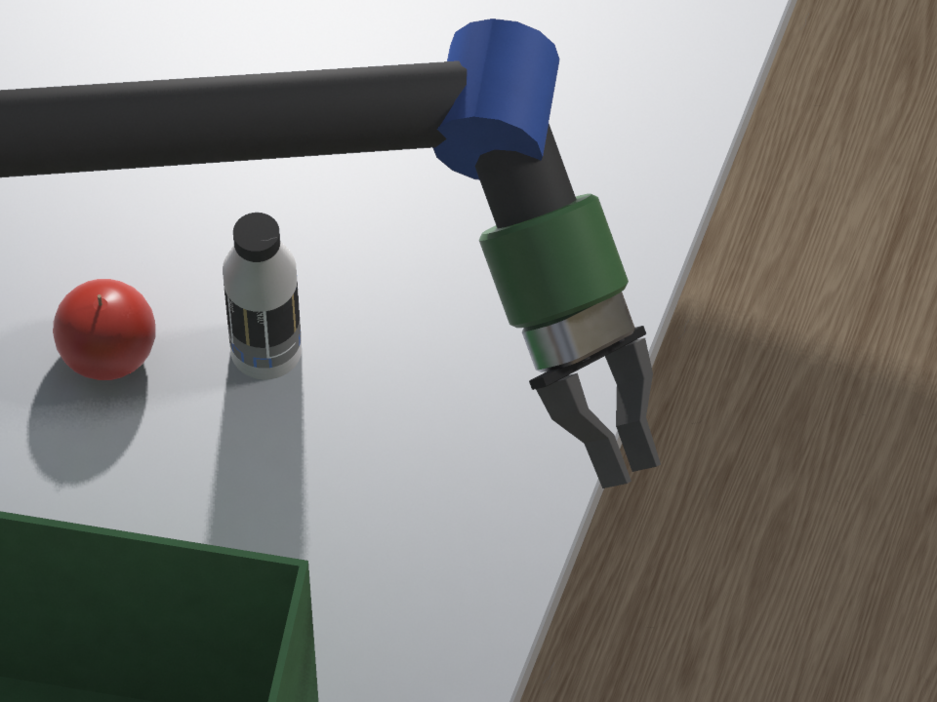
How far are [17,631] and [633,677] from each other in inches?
35.84

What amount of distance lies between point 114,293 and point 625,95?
0.405 m

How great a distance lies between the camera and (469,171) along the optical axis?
211.1 cm

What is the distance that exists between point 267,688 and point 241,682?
0.017 m

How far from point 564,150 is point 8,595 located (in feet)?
1.816

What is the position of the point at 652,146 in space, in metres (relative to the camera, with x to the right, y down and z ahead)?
(0.128, -0.143, 2.531)

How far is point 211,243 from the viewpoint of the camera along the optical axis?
248.8cm

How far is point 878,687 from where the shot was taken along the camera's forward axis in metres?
3.048

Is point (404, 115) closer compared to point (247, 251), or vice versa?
point (404, 115)

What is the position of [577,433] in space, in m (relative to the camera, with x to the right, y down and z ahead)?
(0.063, 0.048, 2.114)

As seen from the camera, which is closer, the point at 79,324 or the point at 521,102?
the point at 521,102

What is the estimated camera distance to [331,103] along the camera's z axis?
81.12 inches

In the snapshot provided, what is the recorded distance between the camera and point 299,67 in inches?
101.02

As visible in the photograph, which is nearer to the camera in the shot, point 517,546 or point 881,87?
point 517,546

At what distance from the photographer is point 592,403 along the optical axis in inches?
95.37

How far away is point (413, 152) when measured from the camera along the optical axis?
252.8 cm

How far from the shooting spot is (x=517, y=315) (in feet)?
6.892
